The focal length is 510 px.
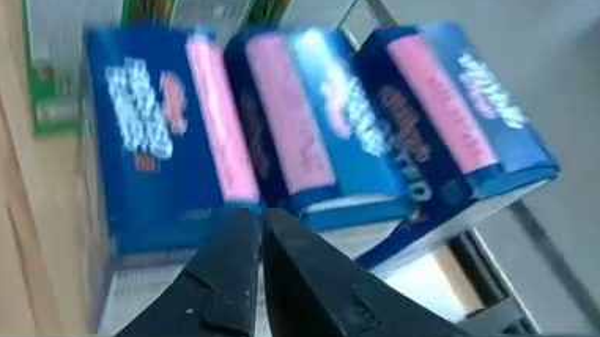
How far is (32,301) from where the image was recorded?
33.8 cm

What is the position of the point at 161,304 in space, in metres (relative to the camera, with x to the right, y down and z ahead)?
(-0.018, 0.018, 0.066)

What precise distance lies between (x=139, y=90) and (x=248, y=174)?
1.49 inches

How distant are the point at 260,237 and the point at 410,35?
0.402 feet

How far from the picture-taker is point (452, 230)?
0.669 feet

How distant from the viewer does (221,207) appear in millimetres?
131

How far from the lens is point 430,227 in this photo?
18.8 centimetres

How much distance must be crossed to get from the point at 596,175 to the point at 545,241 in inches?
16.37

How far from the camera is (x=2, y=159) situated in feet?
1.24

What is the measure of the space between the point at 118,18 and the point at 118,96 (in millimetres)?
82

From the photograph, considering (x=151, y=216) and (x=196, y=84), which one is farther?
(x=196, y=84)

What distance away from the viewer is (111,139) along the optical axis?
0.420 ft

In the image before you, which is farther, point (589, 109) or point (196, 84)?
point (589, 109)

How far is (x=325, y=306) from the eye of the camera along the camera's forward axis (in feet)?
0.22

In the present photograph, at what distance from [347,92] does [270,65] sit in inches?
1.02

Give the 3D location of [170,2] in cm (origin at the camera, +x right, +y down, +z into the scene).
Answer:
(-5.3, -6.8, 20.3)

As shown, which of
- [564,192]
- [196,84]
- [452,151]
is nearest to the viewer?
[196,84]

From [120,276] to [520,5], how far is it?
2552mm

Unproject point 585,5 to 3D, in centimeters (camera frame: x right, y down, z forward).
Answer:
(128.8, -75.0, 255.4)

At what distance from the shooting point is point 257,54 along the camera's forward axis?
6.27 inches

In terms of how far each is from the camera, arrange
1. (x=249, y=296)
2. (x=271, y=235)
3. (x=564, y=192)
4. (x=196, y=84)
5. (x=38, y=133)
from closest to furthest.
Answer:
1. (x=249, y=296)
2. (x=271, y=235)
3. (x=196, y=84)
4. (x=38, y=133)
5. (x=564, y=192)

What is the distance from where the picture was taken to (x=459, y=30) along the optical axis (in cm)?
20.1

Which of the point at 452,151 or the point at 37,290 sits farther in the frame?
the point at 37,290
